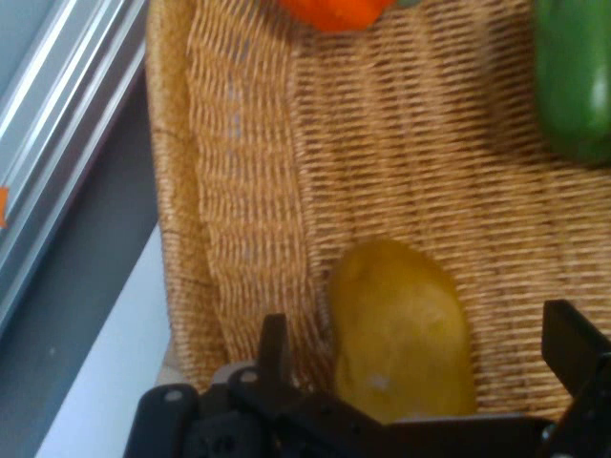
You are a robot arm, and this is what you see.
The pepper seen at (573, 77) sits 22.2cm from the camera.
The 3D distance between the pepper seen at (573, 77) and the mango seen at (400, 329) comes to 11.6cm.
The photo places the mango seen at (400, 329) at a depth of 22.2cm.
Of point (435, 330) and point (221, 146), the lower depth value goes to point (435, 330).
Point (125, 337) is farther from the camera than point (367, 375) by 8.5cm.
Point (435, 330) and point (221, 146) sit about 13.3cm from each other.
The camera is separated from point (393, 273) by 23.3cm.
